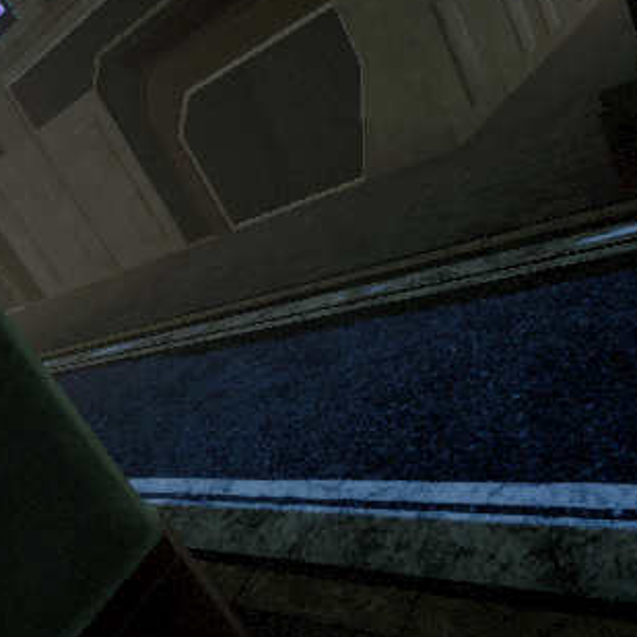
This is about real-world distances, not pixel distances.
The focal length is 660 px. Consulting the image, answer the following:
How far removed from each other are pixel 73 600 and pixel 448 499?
2.24 meters

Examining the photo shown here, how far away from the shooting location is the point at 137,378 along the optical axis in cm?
931

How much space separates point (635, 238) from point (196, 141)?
11492mm

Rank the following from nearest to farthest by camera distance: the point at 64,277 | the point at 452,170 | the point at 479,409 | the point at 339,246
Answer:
the point at 479,409 < the point at 339,246 < the point at 452,170 < the point at 64,277

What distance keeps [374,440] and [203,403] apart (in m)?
2.88

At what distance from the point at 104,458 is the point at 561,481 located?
2.44m

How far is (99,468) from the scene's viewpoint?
2.76 metres

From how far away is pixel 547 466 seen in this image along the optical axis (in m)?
3.82

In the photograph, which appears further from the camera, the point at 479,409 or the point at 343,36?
the point at 343,36

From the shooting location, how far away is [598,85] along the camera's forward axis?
1109cm

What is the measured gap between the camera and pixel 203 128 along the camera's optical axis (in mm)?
14971

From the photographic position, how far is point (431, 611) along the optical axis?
10.7 feet

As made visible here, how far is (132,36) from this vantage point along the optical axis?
14519 mm

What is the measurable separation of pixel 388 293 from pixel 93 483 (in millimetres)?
5145

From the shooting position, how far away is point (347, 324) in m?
7.25

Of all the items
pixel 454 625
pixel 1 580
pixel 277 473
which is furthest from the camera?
pixel 277 473

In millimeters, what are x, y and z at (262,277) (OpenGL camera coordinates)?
(-918, 657, -10702)

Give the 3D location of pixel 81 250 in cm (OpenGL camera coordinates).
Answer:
(-714, 202, -1968)

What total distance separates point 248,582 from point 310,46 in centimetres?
1084

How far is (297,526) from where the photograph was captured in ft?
14.6

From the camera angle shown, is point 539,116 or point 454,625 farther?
point 539,116

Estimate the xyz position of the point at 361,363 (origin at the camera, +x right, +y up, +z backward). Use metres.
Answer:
(0.40, -0.43, -6.21)

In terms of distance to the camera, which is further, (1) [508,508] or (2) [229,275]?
(2) [229,275]
